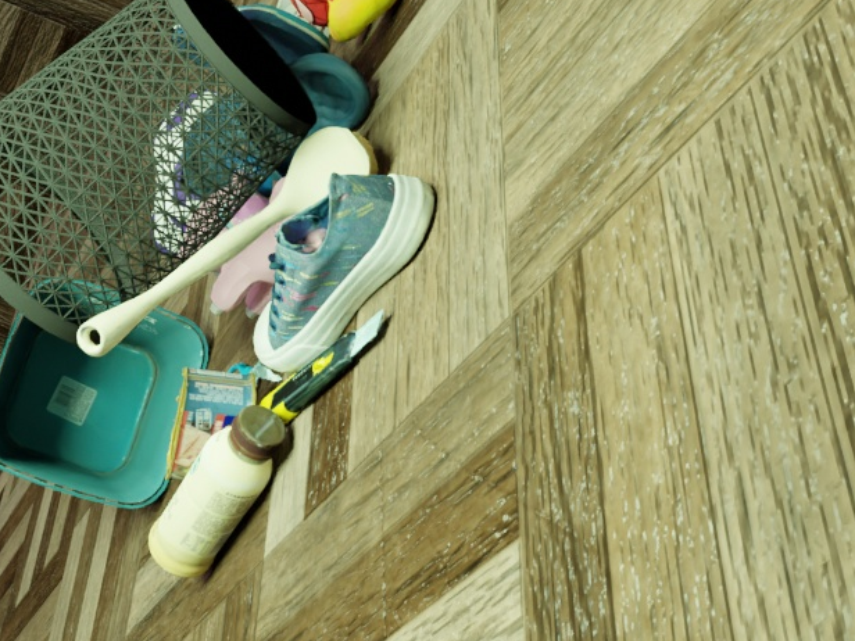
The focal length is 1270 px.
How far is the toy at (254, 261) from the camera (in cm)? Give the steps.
Opposite edges: (256, 193), (238, 308)
Real size across the view ≈ 9.9 cm
Size in the image = √((256 − 238)² + (308 − 193)²) = 116 px
Distance from the camera = focal length × real size ÷ size in the image = 1270 × 9.9 ÷ 116 = 108.4 cm
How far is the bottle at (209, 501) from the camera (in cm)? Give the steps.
Opposite edges: (270, 411), (165, 572)
Real size across the view ≈ 14.9 cm
Size in the image = √((270 − 165)² + (572 − 411)²) = 192 px
Distance from the camera = focal length × real size ÷ size in the image = 1270 × 14.9 ÷ 192 = 98.6 cm
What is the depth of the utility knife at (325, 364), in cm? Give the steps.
Opposite edges: (273, 412), (384, 311)
Real size across the view ≈ 11.0 cm
Size in the image = √((384 − 273)² + (412 − 311)²) = 150 px
Distance from the camera = focal length × real size ÷ size in the image = 1270 × 11.0 ÷ 150 = 93.1 cm
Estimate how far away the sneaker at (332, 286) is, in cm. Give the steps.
Opposite edges: (426, 183), (260, 362)
Real size across the view ≈ 18.1 cm
Size in the image = √((426 − 260)² + (362 − 183)²) = 244 px
Distance from the camera = focal length × real size ÷ size in the image = 1270 × 18.1 ÷ 244 = 94.2 cm
